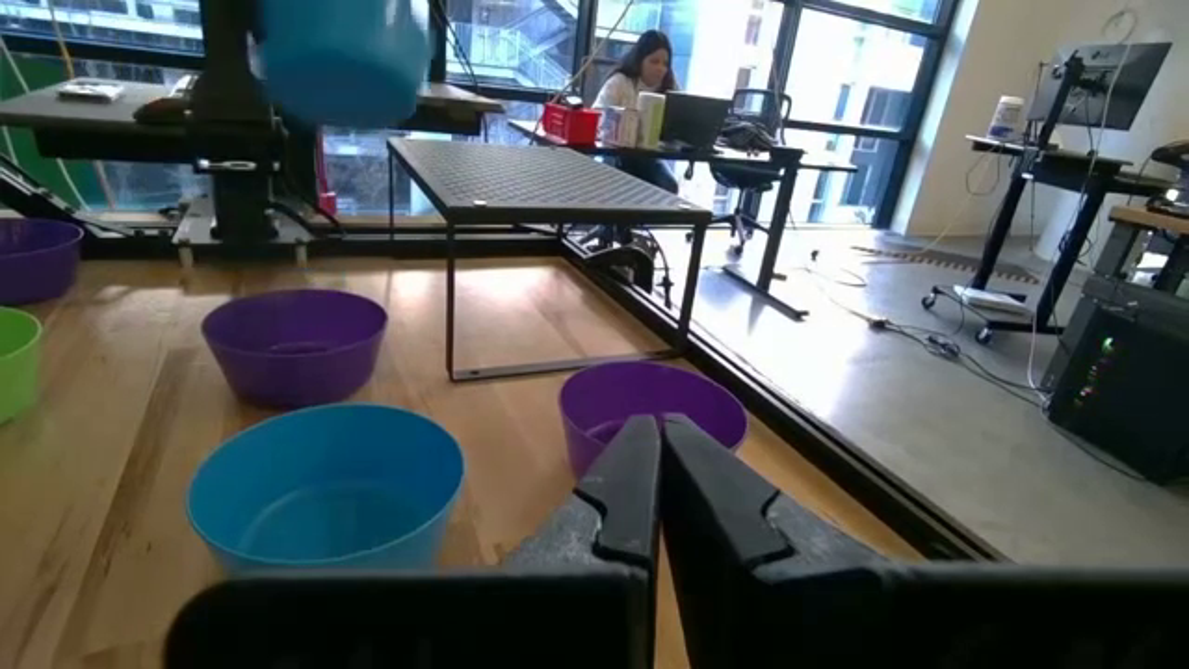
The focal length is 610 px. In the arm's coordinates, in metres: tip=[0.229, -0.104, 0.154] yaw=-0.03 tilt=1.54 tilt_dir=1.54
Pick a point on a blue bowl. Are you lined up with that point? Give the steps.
Blue bowl: at (327, 485)
Where the gripper would land if lowered vertically: below the image
Offset right in the image ≈ -0.144 m
Offset up in the image ≈ 0.177 m
Image right, in the arm's axes = (cos(yaw), sin(yaw)) = (cos(-0.03), sin(-0.03)) = (1.000, -0.030)
Image up, in the arm's axes = (-sin(yaw), cos(yaw)) = (0.030, 1.000)
Move = offset right × image right + offset up × image up = -0.144 × (1.000, -0.030) + 0.177 × (0.030, 1.000) = (-0.139, 0.181) m
Goal = tip + move = (0.229, -0.104) + (-0.139, 0.181) = (0.090, 0.077) m
Distance to move = √((-0.139)² + 0.181²) = 0.228 m
Lined up (within 0.02 m)? 0.228 ≥ 0.02, so no
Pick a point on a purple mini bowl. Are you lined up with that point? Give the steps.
Purple mini bowl: at (617, 391)
Where the gripper would land if lowered vertically: below the image
Offset right in the image ≈ 0.013 m
Offset up in the image ≈ 0.285 m
Image right, in the arm's axes = (cos(yaw), sin(yaw)) = (cos(-0.03), sin(-0.03)) = (1.000, -0.030)
Image up, in the arm's axes = (-sin(yaw), cos(yaw)) = (0.030, 1.000)
Move = offset right × image right + offset up × image up = 0.013 × (1.000, -0.030) + 0.285 × (0.030, 1.000) = (0.022, 0.285) m
Goal = tip + move = (0.229, -0.104) + (0.022, 0.285) = (0.251, 0.181) m
Distance to move = √(0.022² + 0.285²) = 0.286 m
Lined up (within 0.02 m)? 0.286 ≥ 0.02, so no
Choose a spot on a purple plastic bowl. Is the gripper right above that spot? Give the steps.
Purple plastic bowl: at (290, 337)
Where the gripper would land if lowered vertically: below the image
Offset right in the image ≈ -0.242 m
Offset up in the image ≈ 0.342 m
Image right, in the arm's axes = (cos(yaw), sin(yaw)) = (cos(-0.03), sin(-0.03)) = (1.000, -0.030)
Image up, in the arm's axes = (-sin(yaw), cos(yaw)) = (0.030, 1.000)
Move = offset right × image right + offset up × image up = -0.242 × (1.000, -0.030) + 0.342 × (0.030, 1.000) = (-0.232, 0.349) m
Goal = tip + move = (0.229, -0.104) + (-0.232, 0.349) = (-0.003, 0.245) m
Distance to move = √((-0.232)² + 0.349²) = 0.419 m
Lined up (within 0.02 m)? 0.419 ≥ 0.02, so no
